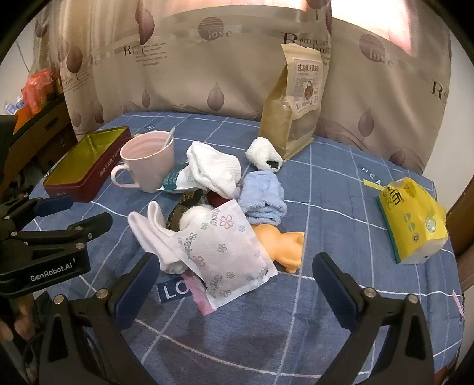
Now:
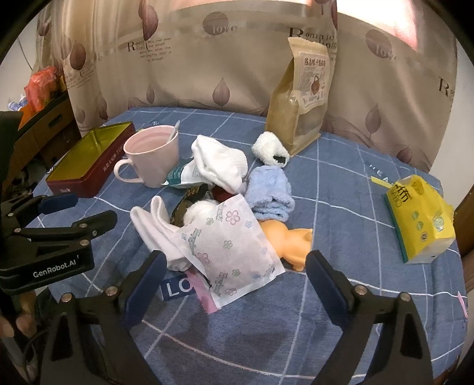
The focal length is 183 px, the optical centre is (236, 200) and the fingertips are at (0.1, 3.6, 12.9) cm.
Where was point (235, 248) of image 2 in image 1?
[229, 252]
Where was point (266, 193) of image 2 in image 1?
[259, 198]
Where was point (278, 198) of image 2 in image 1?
[270, 203]
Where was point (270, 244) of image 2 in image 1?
[263, 247]
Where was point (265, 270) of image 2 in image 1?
[259, 273]
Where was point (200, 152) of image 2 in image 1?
[194, 158]
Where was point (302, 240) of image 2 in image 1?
[295, 243]
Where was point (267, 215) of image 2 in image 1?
[260, 219]
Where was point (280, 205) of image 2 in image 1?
[272, 209]
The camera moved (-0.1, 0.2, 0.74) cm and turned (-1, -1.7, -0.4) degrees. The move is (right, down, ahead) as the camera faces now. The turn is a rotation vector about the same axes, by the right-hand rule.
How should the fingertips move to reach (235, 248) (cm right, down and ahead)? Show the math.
Match in image 1: (229, 252)
Lens distortion: small
Without the rotation = (229, 252) rotated by (1, 1.7, 0.4) degrees = (234, 248)
Parallax in x = 234 - 235 = -1 px, too small to triangulate
Depth ≈ 16.8 cm
Right of the camera = (x - centre x) · depth / focal length = (235 - 236) · 16.8 / 183 = -0.1 cm
Down from the camera = (y - centre y) · depth / focal length = (248 - 200) · 16.8 / 183 = 4.4 cm
From the fingertips = (right, down, depth) - fingertips = (-0.1, 4.4, 16.8) - (0.1, 3.6, 12.9) = (-0.2, 0.8, 3.9) cm
If I closed now, would that point be between the fingertips? no
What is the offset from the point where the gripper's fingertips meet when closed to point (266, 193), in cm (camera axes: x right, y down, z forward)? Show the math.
Match in image 1: (259, 198)
Lens distortion: small
Without the rotation = (259, 198) rotated by (1, 1.7, 0.4) degrees = (265, 195)
Parallax in y = 195 - 193 = 2 px, too small to triangulate
Depth ≈ 20.7 cm
Right of the camera = (x - centre x) · depth / focal length = (266 - 236) · 20.7 / 183 = 3.4 cm
Down from the camera = (y - centre y) · depth / focal length = (193 - 200) · 20.7 / 183 = -0.8 cm
From the fingertips = (right, down, depth) - fingertips = (3.4, -0.8, 20.7) - (0.1, 3.6, 12.9) = (3.3, -4.4, 7.8) cm
If I closed now, would that point be between the fingertips? no
